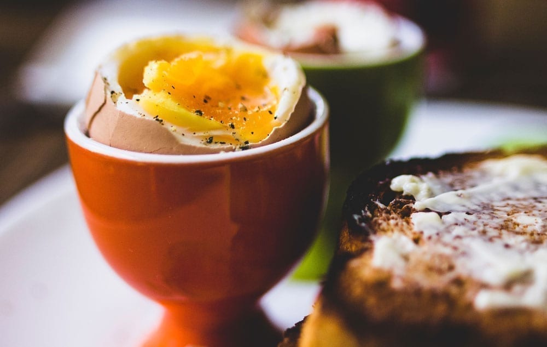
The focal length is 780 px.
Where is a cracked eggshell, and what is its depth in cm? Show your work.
Pixel: (159, 135)
Endpoints: (85, 118), (310, 115)
Span in pixels = sqrt((310 - 85)^2 + (118 - 115)^2) = 225 px
Physical span ≈ 4.1 cm
Distance = focal length * physical span / span in pixels = 780 * 4.1 / 225 = 14.2 cm
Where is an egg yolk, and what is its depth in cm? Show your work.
Pixel: (213, 95)
Endpoints: (143, 81), (276, 106)
Span in pixels = sqrt((276 - 143)^2 + (106 - 81)^2) = 135 px
Physical span ≈ 2.5 cm
Distance = focal length * physical span / span in pixels = 780 * 2.5 / 135 = 14.4 cm
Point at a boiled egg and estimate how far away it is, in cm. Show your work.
Pixel: (196, 96)
Endpoints: (87, 98), (306, 95)
Span in pixels = sqrt((306 - 87)^2 + (98 - 95)^2) = 219 px
Physical span ≈ 4.1 cm
Distance = focal length * physical span / span in pixels = 780 * 4.1 / 219 = 14.6 cm
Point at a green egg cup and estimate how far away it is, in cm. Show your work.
Pixel: (358, 128)
Endpoints: (308, 277), (406, 21)
Span in pixels = sqrt((406 - 308)^2 + (277 - 21)^2) = 274 px
Physical span ≈ 6.6 cm
Distance = focal length * physical span / span in pixels = 780 * 6.6 / 274 = 18.8 cm
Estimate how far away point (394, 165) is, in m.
0.162
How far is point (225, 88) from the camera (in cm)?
15.1
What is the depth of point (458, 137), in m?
0.241
